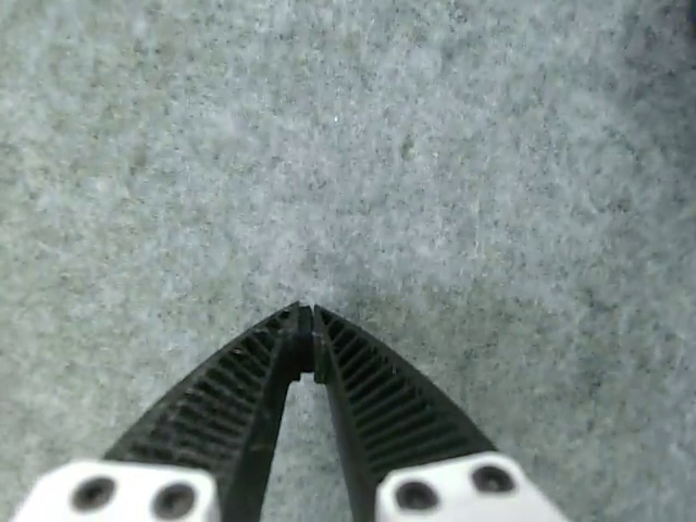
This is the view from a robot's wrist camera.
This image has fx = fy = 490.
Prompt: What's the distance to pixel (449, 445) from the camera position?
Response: 3.3 inches.

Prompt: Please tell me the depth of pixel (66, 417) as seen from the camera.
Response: Estimated at 5.5 inches.

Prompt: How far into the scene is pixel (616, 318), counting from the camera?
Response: Looks like 5.4 inches.

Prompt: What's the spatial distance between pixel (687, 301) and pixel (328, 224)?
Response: Close to 4.0 inches.

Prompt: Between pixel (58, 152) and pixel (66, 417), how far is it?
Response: Somewhere around 3.0 inches.

